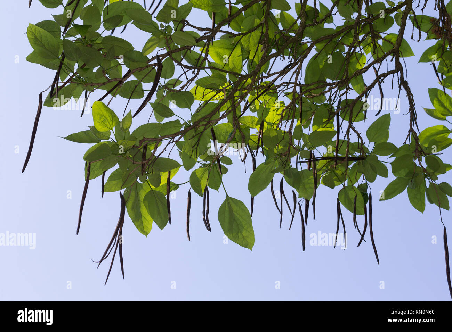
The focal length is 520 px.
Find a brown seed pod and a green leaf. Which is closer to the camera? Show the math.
Brown seed pod: at (34, 131), depth ≈ 150.6 cm
Green leaf: at (138, 208), depth ≈ 176.9 cm
Compare the depths: 150.6 < 176.9
Answer: brown seed pod
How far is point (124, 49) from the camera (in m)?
1.662
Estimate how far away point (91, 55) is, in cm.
158.3
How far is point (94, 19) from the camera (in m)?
1.610
